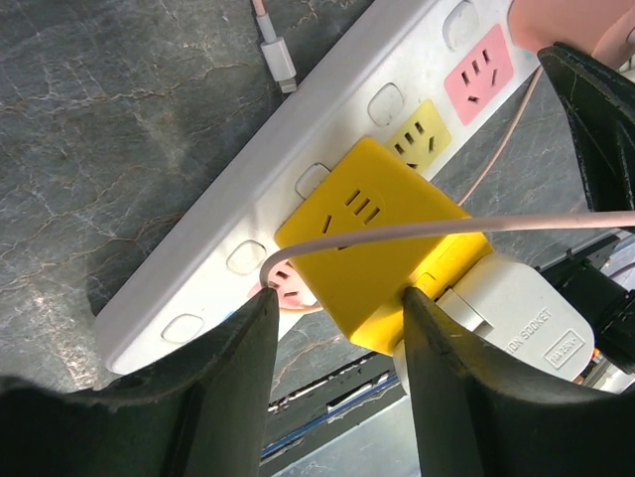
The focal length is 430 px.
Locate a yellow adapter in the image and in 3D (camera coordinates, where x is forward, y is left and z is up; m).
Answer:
[364, 278], at (0.147, -0.016, -0.014)

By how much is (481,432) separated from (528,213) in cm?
35.3

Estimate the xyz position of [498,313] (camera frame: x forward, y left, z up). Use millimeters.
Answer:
(146, -64, -26)

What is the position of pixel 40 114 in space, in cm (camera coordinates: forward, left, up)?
(13.9, 8.7, 3.9)

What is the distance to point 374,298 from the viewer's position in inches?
5.64

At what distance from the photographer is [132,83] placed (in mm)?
147

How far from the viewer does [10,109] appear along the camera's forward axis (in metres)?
0.134

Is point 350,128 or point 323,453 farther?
point 323,453

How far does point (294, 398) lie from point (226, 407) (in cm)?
28.0

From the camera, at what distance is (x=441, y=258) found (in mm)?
142

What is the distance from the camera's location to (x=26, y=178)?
14.8cm

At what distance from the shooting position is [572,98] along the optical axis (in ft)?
0.534

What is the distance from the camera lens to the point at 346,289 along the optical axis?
14.9 centimetres

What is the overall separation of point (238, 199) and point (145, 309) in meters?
0.059

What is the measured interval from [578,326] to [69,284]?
199 mm

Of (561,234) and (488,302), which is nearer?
(488,302)

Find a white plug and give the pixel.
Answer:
[521, 318]

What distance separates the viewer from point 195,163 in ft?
0.580

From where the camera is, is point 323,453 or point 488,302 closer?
point 488,302
